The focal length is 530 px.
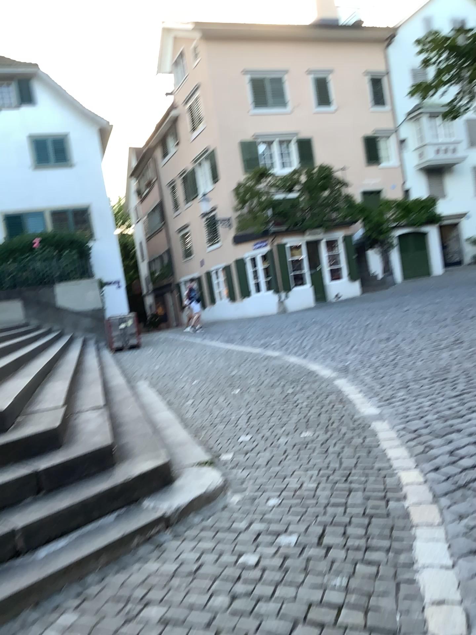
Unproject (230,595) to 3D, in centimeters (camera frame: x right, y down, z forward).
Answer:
(-3, 119, 221)

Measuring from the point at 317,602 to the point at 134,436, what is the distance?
7.83ft

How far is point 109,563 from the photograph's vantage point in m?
2.60

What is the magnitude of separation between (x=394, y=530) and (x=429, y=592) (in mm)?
527

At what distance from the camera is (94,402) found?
4832 mm

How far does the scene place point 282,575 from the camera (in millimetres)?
2305

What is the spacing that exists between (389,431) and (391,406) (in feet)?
2.14

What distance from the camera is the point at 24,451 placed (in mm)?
3361

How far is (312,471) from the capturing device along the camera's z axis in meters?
3.50

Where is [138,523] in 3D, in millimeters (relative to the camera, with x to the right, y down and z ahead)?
(-523, 1134, 2828)

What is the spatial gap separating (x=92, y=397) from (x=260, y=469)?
6.65 feet

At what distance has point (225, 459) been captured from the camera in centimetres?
395

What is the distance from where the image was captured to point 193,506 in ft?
10.2

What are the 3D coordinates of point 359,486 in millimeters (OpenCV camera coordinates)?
(735, 1052, 3180)

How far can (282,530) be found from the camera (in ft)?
8.94

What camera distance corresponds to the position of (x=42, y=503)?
9.48 ft
